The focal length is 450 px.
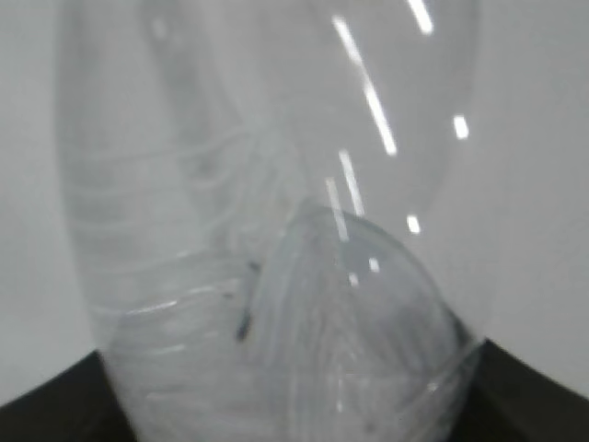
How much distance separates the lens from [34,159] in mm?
380

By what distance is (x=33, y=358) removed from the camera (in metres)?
0.354

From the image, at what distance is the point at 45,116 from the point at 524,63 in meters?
0.373

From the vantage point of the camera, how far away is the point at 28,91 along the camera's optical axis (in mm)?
385

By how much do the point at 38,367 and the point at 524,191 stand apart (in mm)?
385

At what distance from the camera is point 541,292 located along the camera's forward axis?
30.7 cm

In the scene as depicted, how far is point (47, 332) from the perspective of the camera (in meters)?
0.371

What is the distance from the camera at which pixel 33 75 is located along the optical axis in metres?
0.385

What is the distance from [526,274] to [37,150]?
39.2cm

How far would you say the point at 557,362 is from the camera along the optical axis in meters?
0.300

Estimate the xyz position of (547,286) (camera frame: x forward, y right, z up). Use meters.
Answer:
(0.306, 0.169, -0.055)

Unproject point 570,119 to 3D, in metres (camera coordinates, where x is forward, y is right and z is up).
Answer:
(0.301, 0.181, 0.056)

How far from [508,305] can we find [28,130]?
39.9 cm

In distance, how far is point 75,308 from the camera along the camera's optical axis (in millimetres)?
381

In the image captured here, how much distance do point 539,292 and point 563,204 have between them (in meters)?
0.061

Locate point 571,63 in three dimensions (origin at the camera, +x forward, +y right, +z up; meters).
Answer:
(0.301, 0.182, 0.093)

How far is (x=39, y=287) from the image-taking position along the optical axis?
372mm

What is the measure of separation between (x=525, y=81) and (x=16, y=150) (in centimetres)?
39.5
